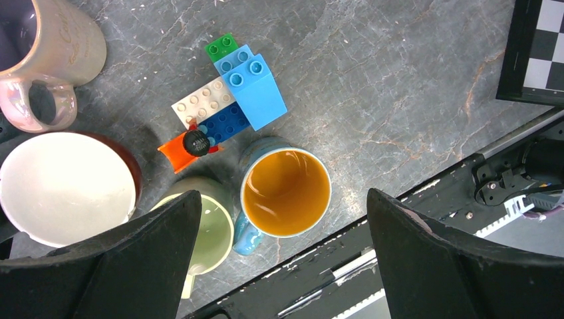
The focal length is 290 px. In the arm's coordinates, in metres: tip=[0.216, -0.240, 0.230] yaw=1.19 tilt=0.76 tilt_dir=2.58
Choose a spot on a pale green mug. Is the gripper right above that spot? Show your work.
Pale green mug: at (214, 239)
Spot straight below the gripper: (255, 151)
Gap right in the image ≈ -0.052 m
Gap up in the image ≈ -0.092 m
Image right, in the arm's axes = (cos(yaw), sin(yaw)) = (cos(1.19), sin(1.19)) = (0.372, 0.928)
Image up, in the arm's axes = (-sin(yaw), cos(yaw)) = (-0.928, 0.372)
Move = gap right × image right + gap up × image up = -0.052 × (0.372, 0.928) + (-0.092) × (-0.928, 0.372) = (0.066, -0.082) m
New position = tip + move = (0.216, -0.240) + (0.066, -0.082) = (0.282, -0.322) m
Length of the move = √(0.066² + (-0.082)²) = 0.105 m
Lined up (within 0.02 m)? 0.105 ≥ 0.02, so no
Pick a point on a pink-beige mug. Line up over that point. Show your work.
Pink-beige mug: at (52, 36)
Spot straight below the gripper: (255, 151)
Gap right in the image ≈ -0.159 m
Gap up in the image ≈ 0.104 m
Image right, in the arm's axes = (cos(yaw), sin(yaw)) = (cos(1.19), sin(1.19)) = (0.372, 0.928)
Image up, in the arm's axes = (-sin(yaw), cos(yaw)) = (-0.928, 0.372)
Move = gap right × image right + gap up × image up = -0.159 × (0.372, 0.928) + 0.104 × (-0.928, 0.372) = (-0.156, -0.109) m
New position = tip + move = (0.216, -0.240) + (-0.156, -0.109) = (0.060, -0.349) m
Length of the move = √((-0.156)² + (-0.109)²) = 0.190 m
Lined up already (within 0.02 m)? 0.190 ≥ 0.02, so no
